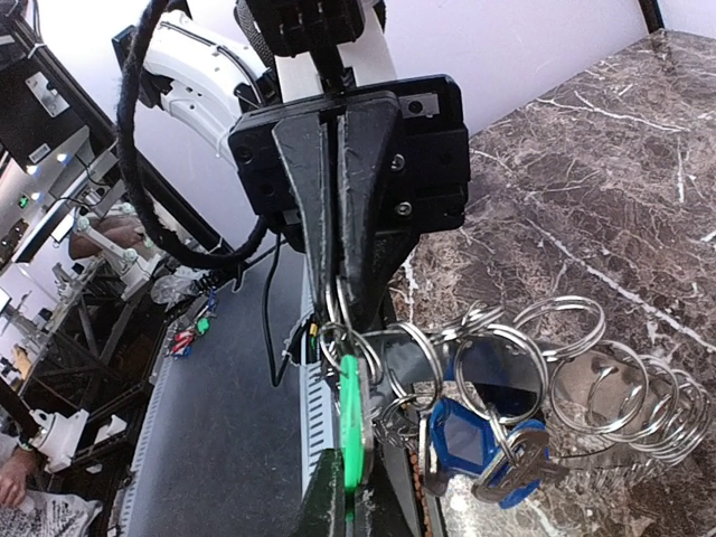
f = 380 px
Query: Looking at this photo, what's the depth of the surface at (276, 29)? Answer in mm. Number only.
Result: 110
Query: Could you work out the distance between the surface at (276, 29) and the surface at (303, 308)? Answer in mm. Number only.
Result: 443
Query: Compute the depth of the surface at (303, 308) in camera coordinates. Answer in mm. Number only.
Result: 531
